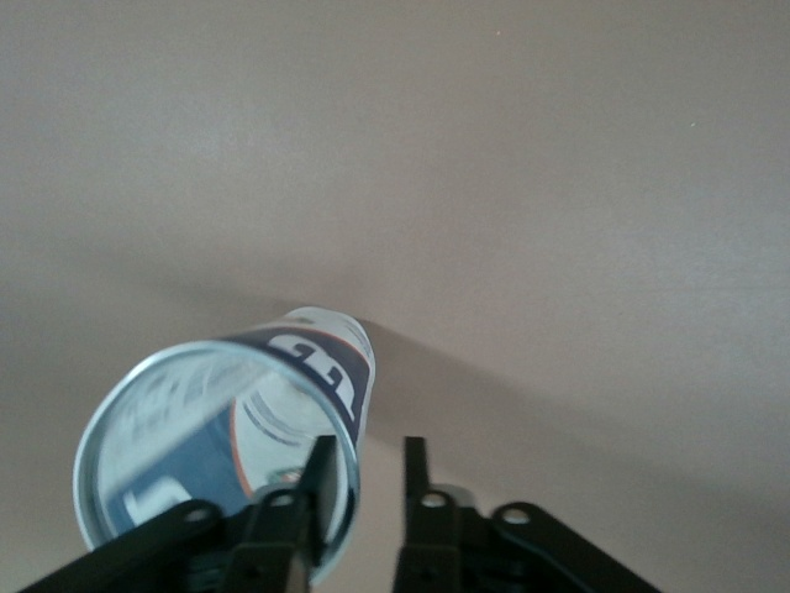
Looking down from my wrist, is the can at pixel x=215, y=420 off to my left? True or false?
True

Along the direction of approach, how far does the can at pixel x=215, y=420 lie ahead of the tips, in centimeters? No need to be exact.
Approximately 4 centimeters

